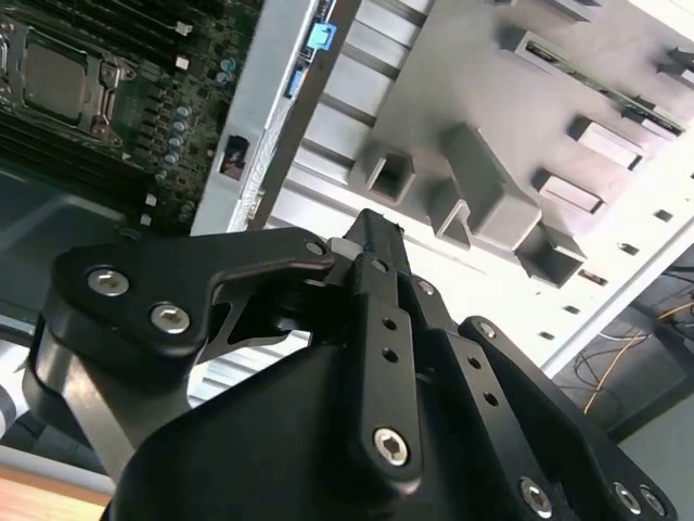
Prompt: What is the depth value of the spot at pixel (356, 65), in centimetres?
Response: About 32.1 centimetres

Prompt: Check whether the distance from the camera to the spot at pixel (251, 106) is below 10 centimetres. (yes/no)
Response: No

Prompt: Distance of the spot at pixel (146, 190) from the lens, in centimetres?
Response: About 36.1 centimetres

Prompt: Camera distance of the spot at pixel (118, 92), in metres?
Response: About 0.320 metres

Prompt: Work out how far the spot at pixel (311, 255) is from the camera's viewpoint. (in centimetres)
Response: About 11.3 centimetres

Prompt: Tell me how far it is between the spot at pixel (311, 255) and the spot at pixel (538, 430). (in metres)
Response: About 0.069 metres

